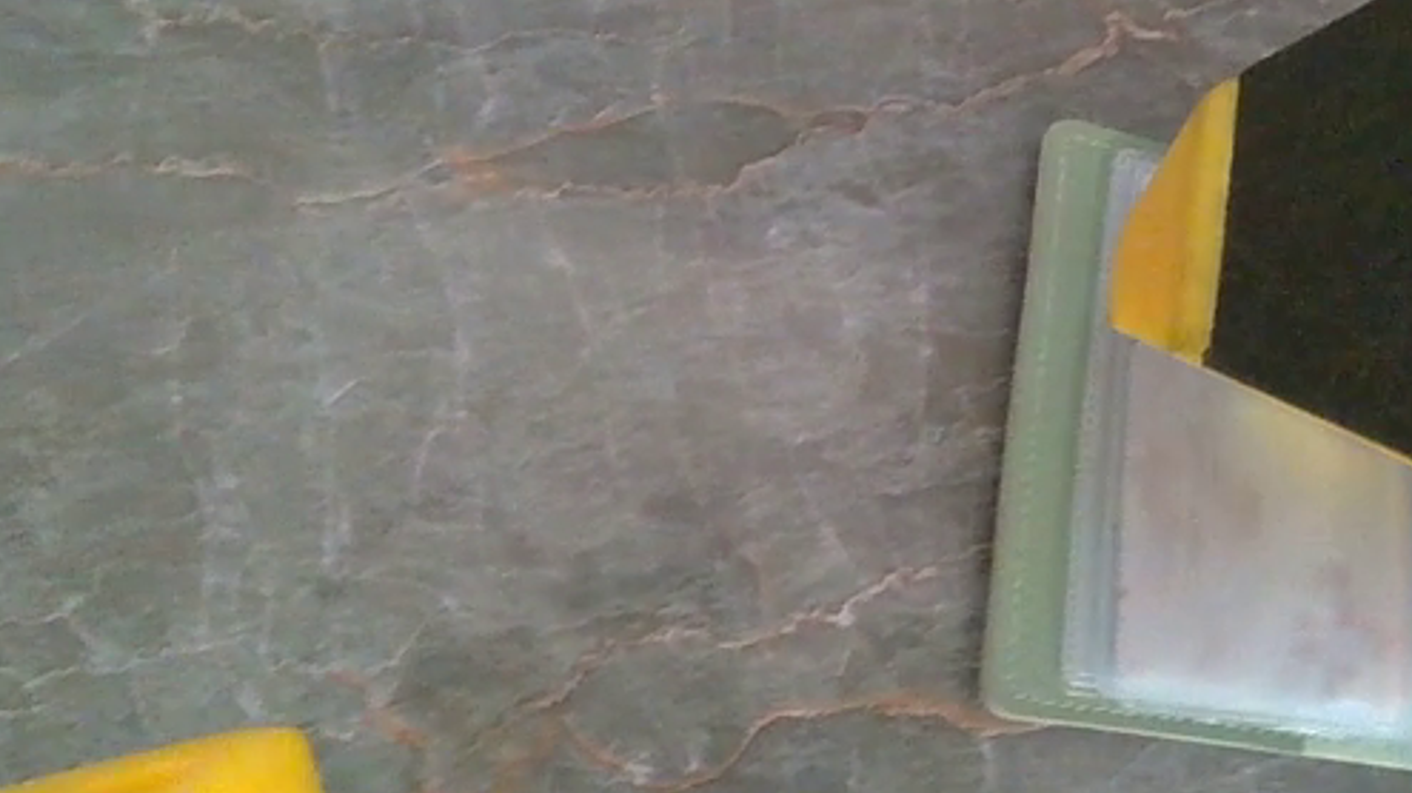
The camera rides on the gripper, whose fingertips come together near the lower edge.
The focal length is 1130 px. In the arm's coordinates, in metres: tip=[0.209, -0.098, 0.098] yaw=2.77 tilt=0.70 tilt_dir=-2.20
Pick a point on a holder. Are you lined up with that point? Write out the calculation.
Holder: at (1054, 512)
Spot straight below the gripper: (755, 681)
Error right in the image ~ 0.049 m
Error up in the image ~ 0.026 m
Image right, in the arm's axes = (cos(yaw), sin(yaw)) = (cos(2.77), sin(2.77)) = (-0.932, 0.363)
Image up, in the arm's axes = (-sin(yaw), cos(yaw)) = (-0.363, -0.932)
Move = error right * image right + error up * image up = 0.049 * (-0.932, 0.363) + 0.026 * (-0.363, -0.932) = (-0.055, -0.006) m
Target = tip + move = (0.209, -0.098) + (-0.055, -0.006) = (0.154, -0.104) m
Length of the move = sqrt((-0.055)**2 + (-0.006)**2) = 0.055 m
Lined up (within 0.02 m)? 0.055 >= 0.02, so no
